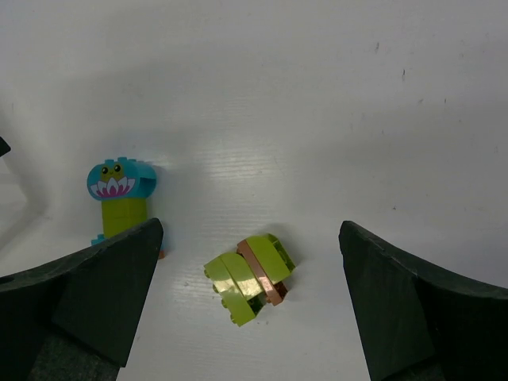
Sanity check: how long is the lime green studded brick located at x=274, y=259 really? I need it in inches. Tell me briefly. close to 1.7 inches
For this image, determine the depth of the lime green studded brick located at x=274, y=259. I need it in inches. Tell me briefly. Roughly 10.7 inches from the viewpoint.
